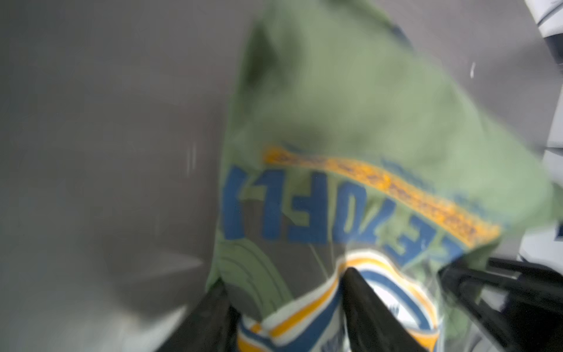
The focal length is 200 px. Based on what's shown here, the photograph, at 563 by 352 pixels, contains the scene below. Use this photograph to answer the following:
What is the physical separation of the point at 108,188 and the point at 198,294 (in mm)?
58

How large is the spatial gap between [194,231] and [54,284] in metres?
0.045

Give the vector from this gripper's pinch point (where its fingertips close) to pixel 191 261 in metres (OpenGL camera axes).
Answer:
(-0.042, 0.012, 0.005)

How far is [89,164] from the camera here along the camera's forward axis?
66mm

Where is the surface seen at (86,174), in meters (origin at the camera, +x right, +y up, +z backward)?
(-0.068, -0.002, -0.067)

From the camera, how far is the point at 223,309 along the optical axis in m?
0.068

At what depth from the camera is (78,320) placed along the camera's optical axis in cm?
7.2

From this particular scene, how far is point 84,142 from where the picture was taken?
6.5 centimetres

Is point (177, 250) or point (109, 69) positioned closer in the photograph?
point (109, 69)

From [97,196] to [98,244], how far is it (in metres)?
0.017

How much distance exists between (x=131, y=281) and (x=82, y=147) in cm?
5.1

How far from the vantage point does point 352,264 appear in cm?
10.3

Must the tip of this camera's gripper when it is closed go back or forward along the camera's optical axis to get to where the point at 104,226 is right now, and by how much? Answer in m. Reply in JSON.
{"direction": "back", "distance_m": 0.023}

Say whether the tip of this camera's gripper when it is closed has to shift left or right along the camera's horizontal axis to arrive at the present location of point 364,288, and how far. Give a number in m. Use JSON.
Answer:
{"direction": "right", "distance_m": 0.032}

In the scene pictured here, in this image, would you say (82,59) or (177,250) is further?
(177,250)

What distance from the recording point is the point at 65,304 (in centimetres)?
7.0

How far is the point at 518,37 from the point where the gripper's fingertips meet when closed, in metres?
0.365

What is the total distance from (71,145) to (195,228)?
0.160 ft

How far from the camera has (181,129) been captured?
0.078 metres

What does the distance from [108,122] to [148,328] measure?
3.18 inches

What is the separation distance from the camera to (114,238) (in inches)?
2.89

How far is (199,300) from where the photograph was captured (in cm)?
9.3

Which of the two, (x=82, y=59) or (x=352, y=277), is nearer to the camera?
(x=82, y=59)

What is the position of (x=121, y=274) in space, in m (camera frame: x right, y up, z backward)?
(-0.064, -0.038, -0.076)

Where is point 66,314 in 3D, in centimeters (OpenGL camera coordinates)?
(-7.9, -4.8, -7.0)
